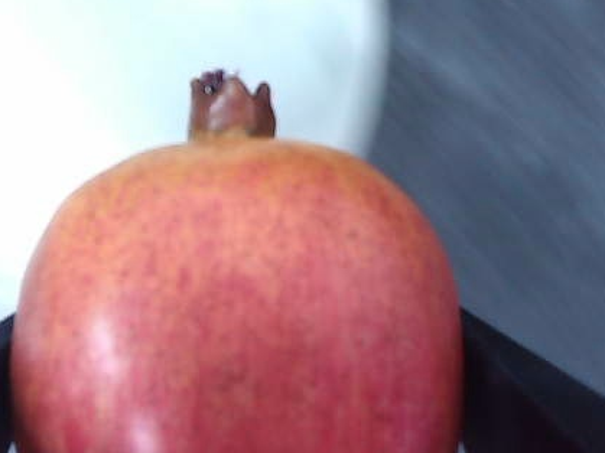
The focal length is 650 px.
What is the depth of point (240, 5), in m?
0.21
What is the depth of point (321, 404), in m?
0.08
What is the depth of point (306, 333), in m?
0.08
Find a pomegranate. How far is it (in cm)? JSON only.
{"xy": [237, 352], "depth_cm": 8.1}
